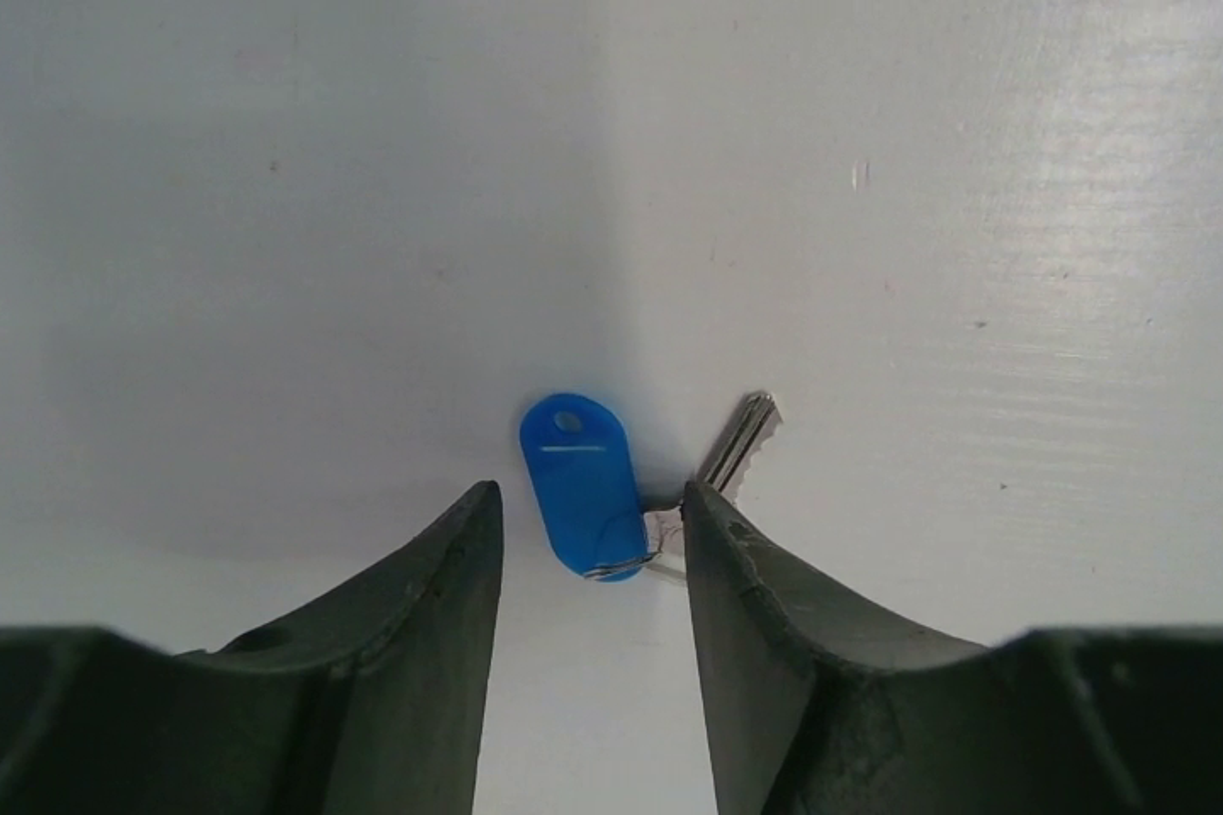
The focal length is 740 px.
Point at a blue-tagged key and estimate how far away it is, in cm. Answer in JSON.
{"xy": [573, 437], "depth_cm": 14.6}
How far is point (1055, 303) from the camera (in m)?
0.122
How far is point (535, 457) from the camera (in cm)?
15.0
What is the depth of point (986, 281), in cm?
12.1
